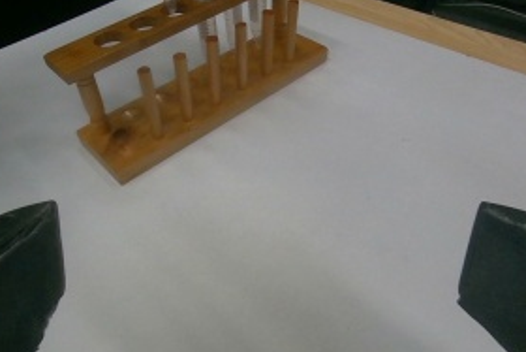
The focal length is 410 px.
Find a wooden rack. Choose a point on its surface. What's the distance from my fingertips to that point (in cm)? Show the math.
Where the fingertips would meet: pixel (251, 217), depth ≈ 11.2 cm
Wooden rack: pixel (136, 134), depth ≈ 32.7 cm
Forward = object depth - fingertip depth = 32.7 - 11.2 = 21.5 cm
Right of the fingertips ≈ -7.5 cm
Down from the fingertips ≈ -5.4 cm
Straight-line distance = sqrt(forward^2 + right^2 + down^2) = sqrt(21.5^2 + (-7.5)^2 + (-5.4)^2) = 23.4 cm
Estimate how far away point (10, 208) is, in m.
0.303
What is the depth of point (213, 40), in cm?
30.2
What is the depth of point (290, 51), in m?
0.371
